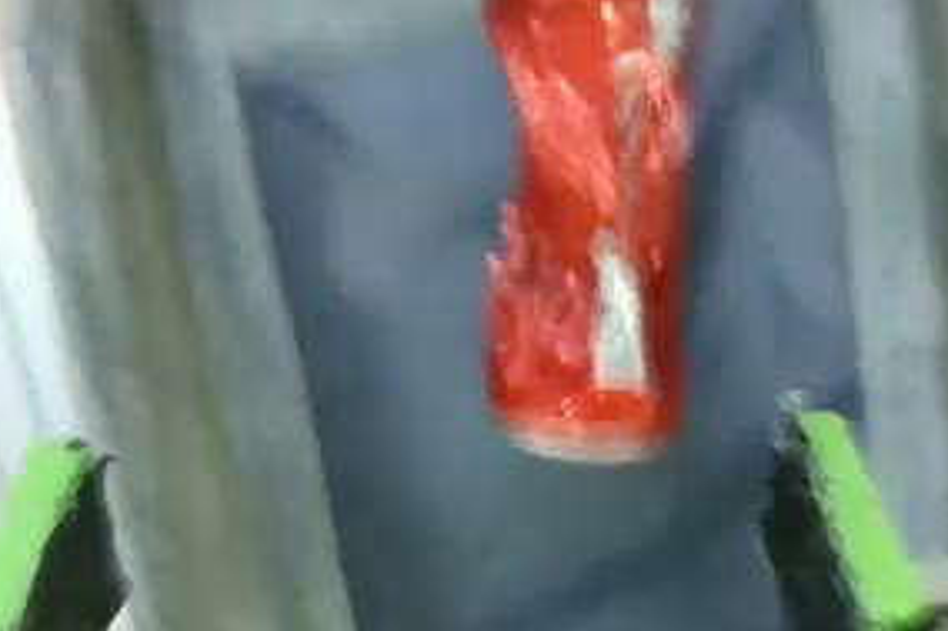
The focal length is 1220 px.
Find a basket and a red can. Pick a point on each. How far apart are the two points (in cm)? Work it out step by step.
Basket: pixel (118, 225), depth ~ 29.4 cm
Red can: pixel (589, 198), depth ~ 29.0 cm
Offset across the image ~ 11.5 cm
Depth offset = 29.4 - 29.0 = 0.4 cm
Straight-line distance = sqrt(offset across the image**2 + depth offset**2) = sqrt(11.5**2 + 0.4**2) = 11.5 cm
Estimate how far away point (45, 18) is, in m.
0.269
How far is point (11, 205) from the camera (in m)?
0.514
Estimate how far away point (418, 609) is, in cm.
35.5
